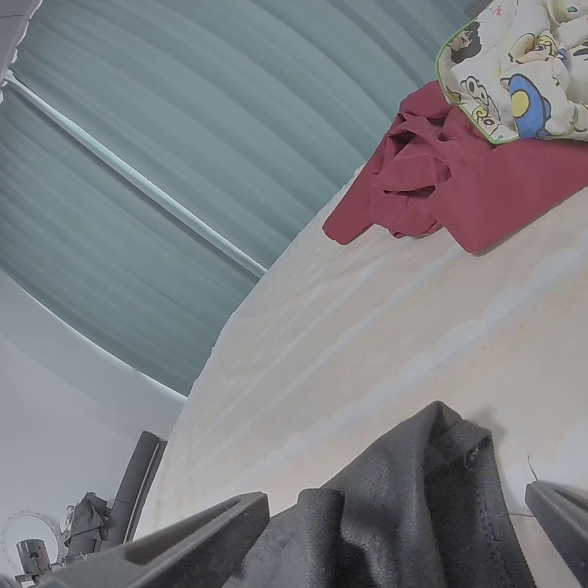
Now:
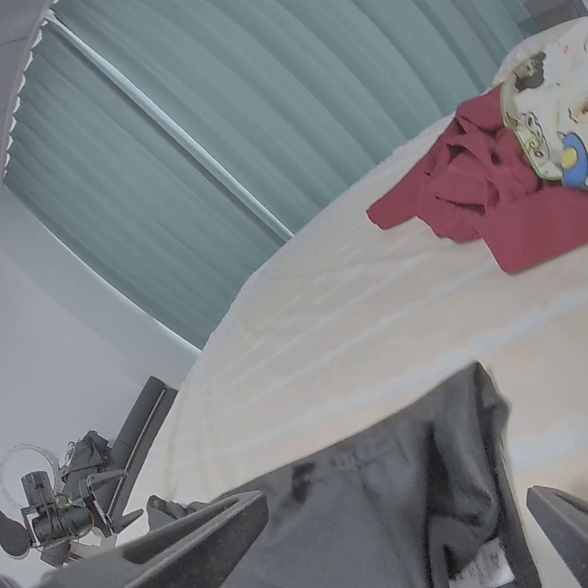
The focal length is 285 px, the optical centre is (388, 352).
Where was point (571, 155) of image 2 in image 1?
[522, 99]
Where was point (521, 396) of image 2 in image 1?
[510, 406]
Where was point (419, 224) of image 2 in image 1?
[377, 230]
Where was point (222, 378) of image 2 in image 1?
[200, 425]
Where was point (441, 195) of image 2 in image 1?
[389, 188]
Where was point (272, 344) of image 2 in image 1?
[242, 382]
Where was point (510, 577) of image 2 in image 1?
out of view
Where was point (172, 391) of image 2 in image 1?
[164, 444]
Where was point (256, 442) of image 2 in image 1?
[226, 493]
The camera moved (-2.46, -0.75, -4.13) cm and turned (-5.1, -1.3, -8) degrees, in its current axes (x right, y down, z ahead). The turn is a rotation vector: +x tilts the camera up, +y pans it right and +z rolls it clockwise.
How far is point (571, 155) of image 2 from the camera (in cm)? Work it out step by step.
In image 1: (522, 99)
Lens distortion: too large to triangulate
Depth: about 14.1 cm
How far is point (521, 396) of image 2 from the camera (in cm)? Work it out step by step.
In image 1: (510, 406)
Lens distortion: too large to triangulate
Depth: about 14.7 cm
